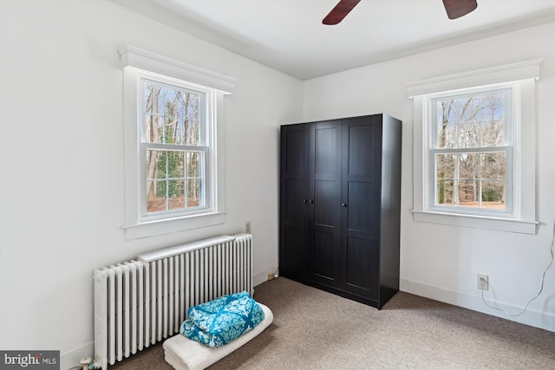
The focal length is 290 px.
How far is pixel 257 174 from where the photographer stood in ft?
10.9

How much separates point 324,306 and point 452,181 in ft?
6.00

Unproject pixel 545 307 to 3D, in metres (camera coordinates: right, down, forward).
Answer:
(2.29, 1.05, 2.45)

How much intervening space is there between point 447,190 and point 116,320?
10.5ft

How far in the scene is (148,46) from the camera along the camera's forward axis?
2.30 m

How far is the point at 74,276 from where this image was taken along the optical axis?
6.36 ft

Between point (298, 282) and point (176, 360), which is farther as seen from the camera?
point (298, 282)

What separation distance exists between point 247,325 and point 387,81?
9.48 feet

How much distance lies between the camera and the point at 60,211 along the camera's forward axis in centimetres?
187

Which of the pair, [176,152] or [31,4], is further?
[176,152]

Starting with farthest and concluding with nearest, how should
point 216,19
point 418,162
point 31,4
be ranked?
point 418,162 → point 216,19 → point 31,4

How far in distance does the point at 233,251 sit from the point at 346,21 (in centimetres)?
226

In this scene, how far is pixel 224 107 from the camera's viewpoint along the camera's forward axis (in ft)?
9.50

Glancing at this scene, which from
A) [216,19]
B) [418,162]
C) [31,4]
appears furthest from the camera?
[418,162]

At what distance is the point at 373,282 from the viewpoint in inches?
111

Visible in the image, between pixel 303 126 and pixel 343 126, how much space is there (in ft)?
1.67

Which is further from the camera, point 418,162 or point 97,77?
point 418,162

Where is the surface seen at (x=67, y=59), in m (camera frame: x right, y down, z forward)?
(-1.38, -0.83, 1.88)

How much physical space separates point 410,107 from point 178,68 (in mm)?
2380

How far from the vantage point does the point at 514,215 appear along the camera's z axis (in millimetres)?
2590

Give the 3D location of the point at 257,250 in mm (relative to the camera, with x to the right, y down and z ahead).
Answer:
(-228, 769, 3334)

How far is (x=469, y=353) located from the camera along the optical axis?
6.91 feet

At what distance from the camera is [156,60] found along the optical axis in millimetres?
2262
